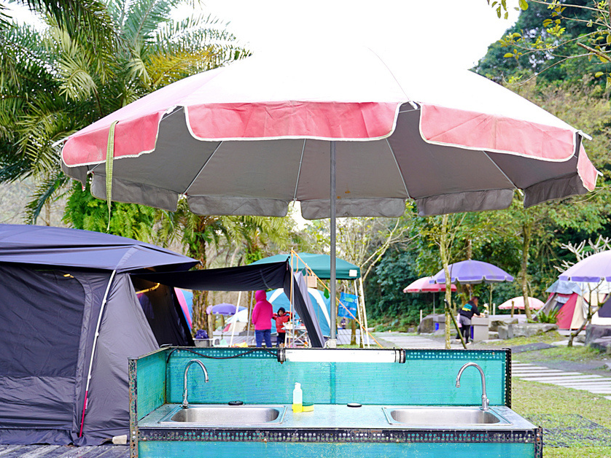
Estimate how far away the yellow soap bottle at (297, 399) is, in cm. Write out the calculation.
Opposite edges: (297, 382), (297, 412)
Real size ≈ 18.1 cm
Apparent size = 412 - 382 = 30 px
Focal length ≈ 560 px
Distance from the camera = focal length * real size / apparent size = 560 * 18.1 / 30 = 337.9 cm
